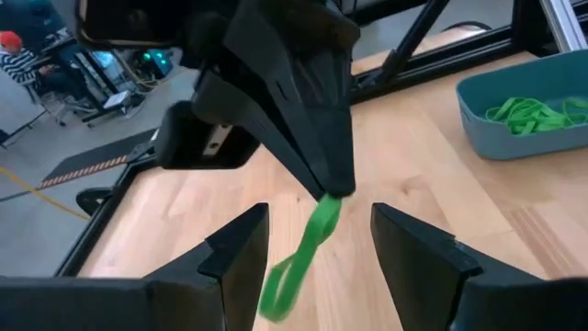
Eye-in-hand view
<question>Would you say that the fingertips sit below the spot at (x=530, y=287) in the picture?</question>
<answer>no</answer>
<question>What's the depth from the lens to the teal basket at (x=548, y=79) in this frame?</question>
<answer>344 millimetres</answer>
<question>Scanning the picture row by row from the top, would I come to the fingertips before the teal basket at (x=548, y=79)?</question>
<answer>no</answer>
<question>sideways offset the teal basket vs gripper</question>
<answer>right by 283 millimetres</answer>
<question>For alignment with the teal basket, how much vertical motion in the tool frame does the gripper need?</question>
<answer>up by 36 millimetres</answer>
